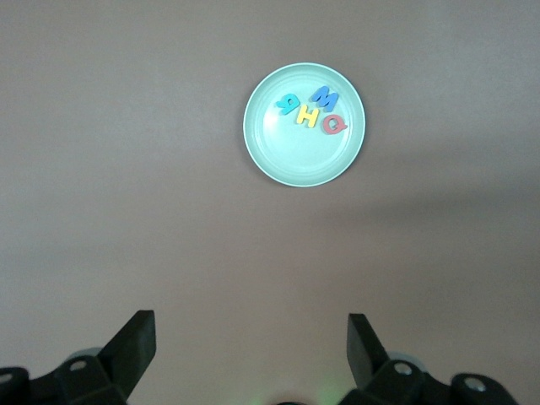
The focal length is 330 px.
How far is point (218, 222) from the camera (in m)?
0.61
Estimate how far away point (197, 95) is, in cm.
56.1
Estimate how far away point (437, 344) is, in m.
0.64
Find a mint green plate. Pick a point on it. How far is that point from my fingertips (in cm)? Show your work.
Where the fingertips would meet: at (252, 329), depth ≈ 16.4 cm
Mint green plate: at (299, 155), depth ≈ 56.8 cm
Forward = object depth - fingertip depth = 56.8 - 16.4 = 40.4 cm
Right of the fingertips ≈ 5.6 cm
Down from the fingertips ≈ -15.0 cm
Total distance = √(forward² + right² + down²) = √(40.4² + 5.6² + (-15.0)²) = 43.5 cm
